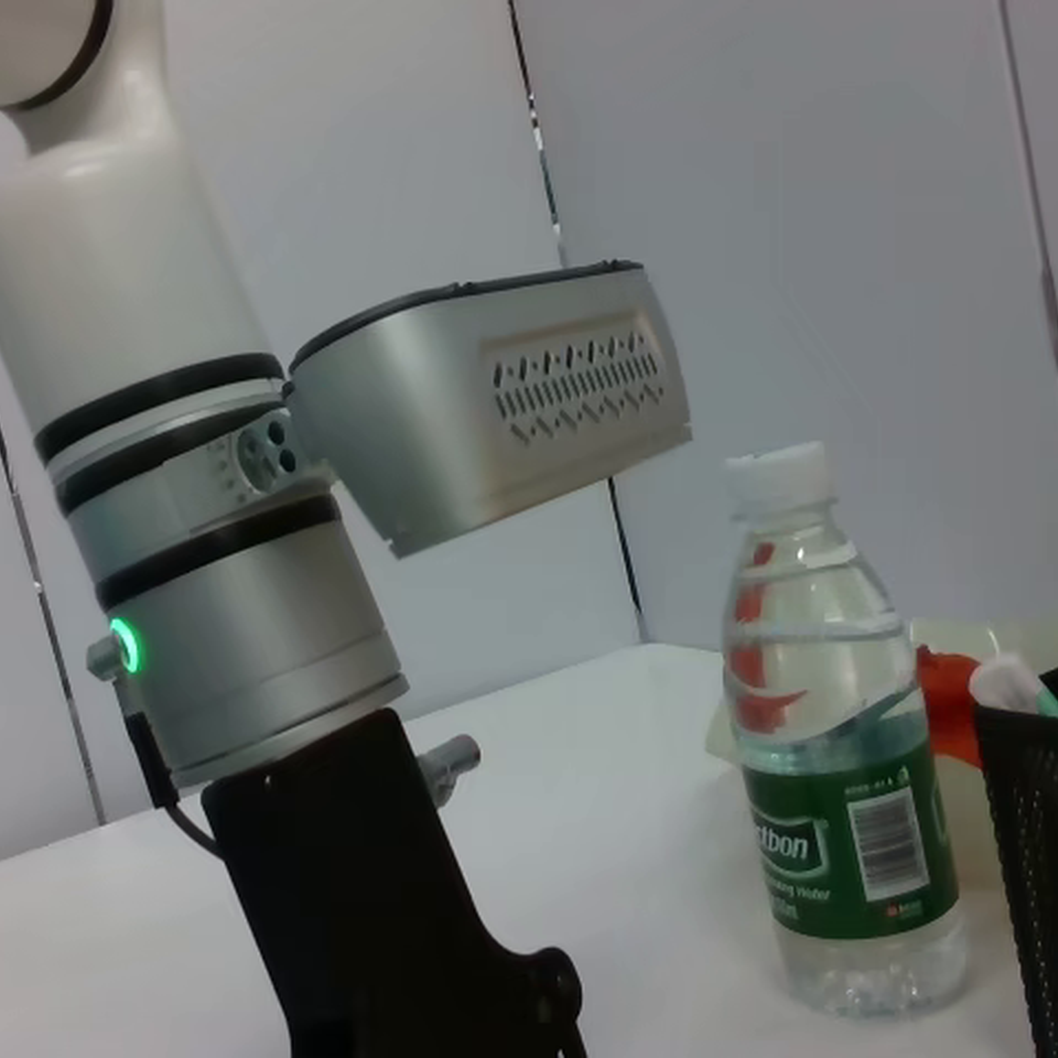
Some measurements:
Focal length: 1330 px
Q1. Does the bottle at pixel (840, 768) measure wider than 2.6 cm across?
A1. yes

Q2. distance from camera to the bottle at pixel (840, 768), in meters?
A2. 0.406 m

